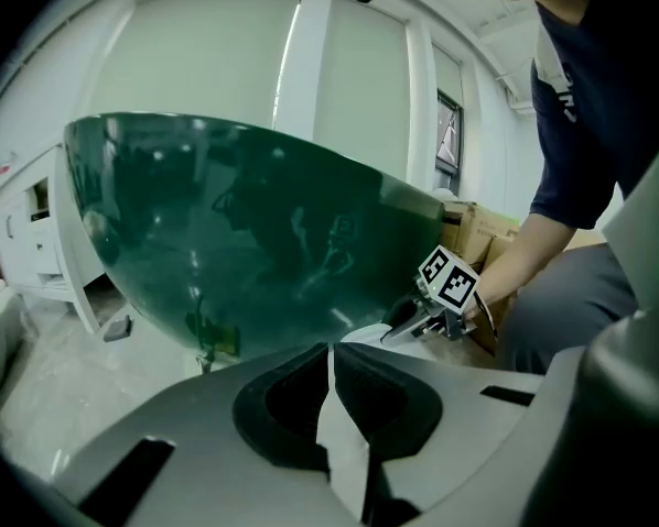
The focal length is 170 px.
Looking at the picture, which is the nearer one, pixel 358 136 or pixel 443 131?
pixel 358 136

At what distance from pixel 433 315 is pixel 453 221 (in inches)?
19.64

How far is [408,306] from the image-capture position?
1.008 feet

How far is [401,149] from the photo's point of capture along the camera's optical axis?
1.072 metres

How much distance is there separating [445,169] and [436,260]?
1.802 metres

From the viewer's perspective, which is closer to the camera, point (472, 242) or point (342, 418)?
point (342, 418)

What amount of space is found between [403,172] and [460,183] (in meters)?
0.926

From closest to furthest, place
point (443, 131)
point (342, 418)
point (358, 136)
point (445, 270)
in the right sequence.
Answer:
point (445, 270) → point (342, 418) → point (358, 136) → point (443, 131)

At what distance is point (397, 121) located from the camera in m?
0.986

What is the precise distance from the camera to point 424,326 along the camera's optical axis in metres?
0.244

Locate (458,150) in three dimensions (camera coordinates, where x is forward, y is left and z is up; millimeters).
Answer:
(1350, -1427, 1256)

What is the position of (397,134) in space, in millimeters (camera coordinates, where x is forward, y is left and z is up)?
(1025, -512, 977)

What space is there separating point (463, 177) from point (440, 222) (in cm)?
154.9

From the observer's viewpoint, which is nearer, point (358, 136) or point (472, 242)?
point (472, 242)

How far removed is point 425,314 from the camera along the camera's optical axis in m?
0.245

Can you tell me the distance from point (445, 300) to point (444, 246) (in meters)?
0.488

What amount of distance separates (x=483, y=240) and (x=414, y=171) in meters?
0.848

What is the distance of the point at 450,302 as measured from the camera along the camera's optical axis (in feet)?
0.704

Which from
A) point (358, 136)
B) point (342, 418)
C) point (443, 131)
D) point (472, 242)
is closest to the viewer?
point (342, 418)

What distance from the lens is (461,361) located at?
1.531ft

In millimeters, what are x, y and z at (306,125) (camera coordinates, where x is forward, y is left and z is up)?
(732, 119, 733)

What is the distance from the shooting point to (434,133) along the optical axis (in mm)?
921

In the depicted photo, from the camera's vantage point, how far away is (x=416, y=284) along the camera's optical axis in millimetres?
284
